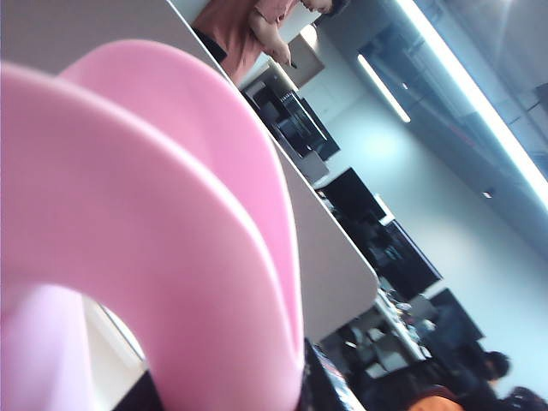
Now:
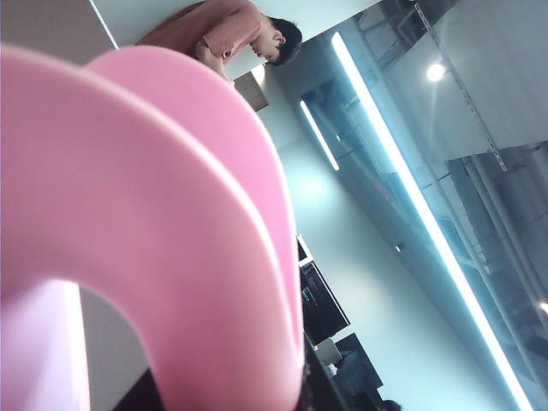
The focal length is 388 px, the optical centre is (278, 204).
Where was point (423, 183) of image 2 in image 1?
[509, 118]
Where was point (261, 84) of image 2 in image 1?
[314, 47]
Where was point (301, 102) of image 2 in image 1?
[359, 57]
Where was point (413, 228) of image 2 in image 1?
[503, 170]
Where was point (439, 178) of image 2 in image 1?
[528, 109]
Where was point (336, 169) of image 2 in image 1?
[407, 122]
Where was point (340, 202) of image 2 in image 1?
[414, 155]
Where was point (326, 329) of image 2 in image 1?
[416, 286]
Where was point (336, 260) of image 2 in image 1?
[418, 216]
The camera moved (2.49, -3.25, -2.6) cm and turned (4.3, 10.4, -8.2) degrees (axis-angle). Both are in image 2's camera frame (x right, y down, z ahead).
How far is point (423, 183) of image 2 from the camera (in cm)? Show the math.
Same point in image 1: (509, 118)
Lens distortion: small
Without the rotation = (509, 118) rotated by (-4.3, -10.4, 8.2) degrees = (427, 180)
Parallax in x = 427 - 423 = 4 px, too small to triangulate
Depth by eye ~ 410.5 cm
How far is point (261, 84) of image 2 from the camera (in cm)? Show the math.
Same point in image 1: (314, 47)
Lens distortion: small
Without the rotation = (314, 47) rotated by (-4.3, -10.4, 8.2) degrees = (263, 82)
Parallax in x = 263 - 261 = 2 px, too small to triangulate
Depth by eye ~ 582.4 cm
